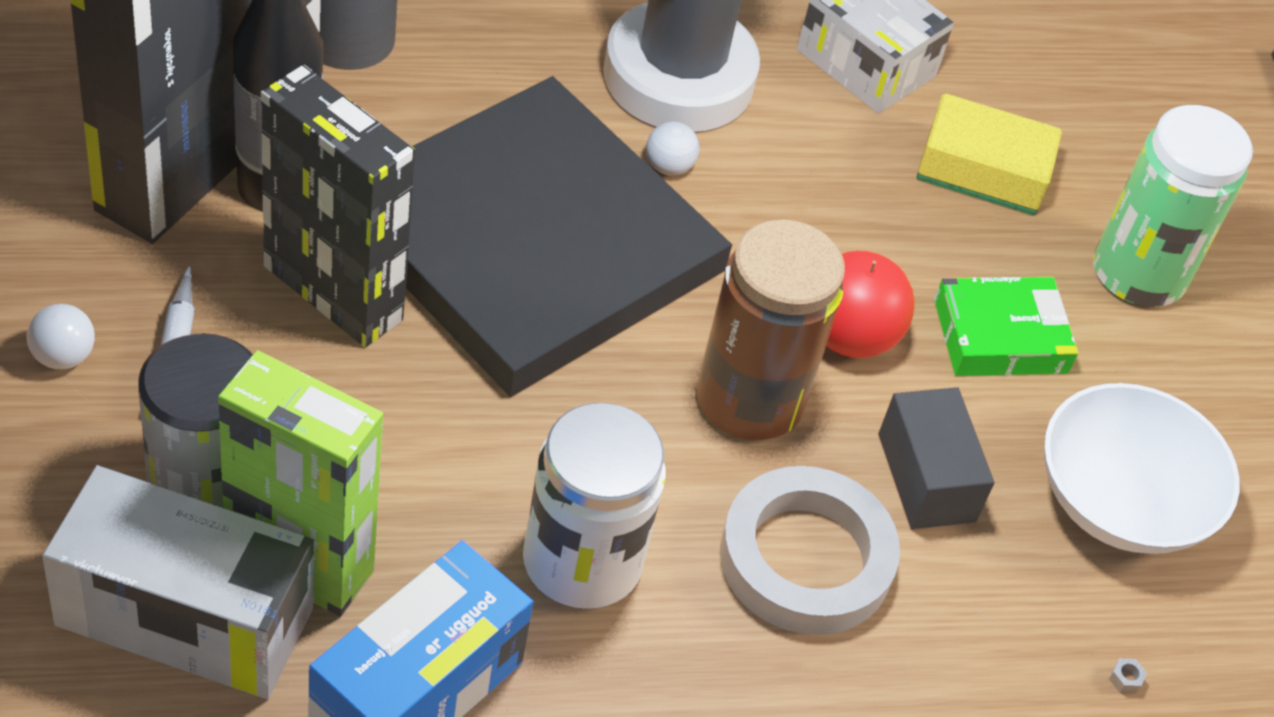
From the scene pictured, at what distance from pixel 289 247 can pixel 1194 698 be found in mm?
667

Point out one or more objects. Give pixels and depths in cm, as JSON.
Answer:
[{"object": "box", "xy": [935, 458], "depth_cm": 134.8}]

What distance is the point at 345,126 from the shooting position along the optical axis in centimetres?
129.2

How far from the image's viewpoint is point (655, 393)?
55.61 inches

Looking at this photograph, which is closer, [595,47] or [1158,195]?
[1158,195]

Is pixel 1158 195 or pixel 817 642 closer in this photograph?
pixel 817 642

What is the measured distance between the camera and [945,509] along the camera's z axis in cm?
135.8

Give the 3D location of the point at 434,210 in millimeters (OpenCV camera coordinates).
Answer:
(-143, -104, 1448)

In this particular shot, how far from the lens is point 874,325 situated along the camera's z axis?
1.407m

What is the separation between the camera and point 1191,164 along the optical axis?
1.410 meters

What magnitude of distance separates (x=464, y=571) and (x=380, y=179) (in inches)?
9.94

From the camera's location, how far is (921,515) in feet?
4.451

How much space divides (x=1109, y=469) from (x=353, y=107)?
1.872 ft

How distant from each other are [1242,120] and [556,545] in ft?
2.451

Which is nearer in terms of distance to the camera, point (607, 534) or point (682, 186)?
point (607, 534)

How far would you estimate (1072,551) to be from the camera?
54.18 inches

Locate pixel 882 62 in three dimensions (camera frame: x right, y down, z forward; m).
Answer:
(0.189, -0.228, 1.579)

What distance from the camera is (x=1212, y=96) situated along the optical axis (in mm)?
1677
